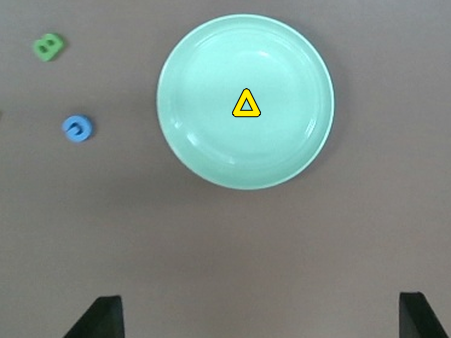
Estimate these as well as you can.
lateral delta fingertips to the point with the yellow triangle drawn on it 40 mm to the left
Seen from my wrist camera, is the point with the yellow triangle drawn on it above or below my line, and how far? 50 mm up
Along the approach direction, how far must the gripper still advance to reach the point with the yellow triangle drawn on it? about 391 mm
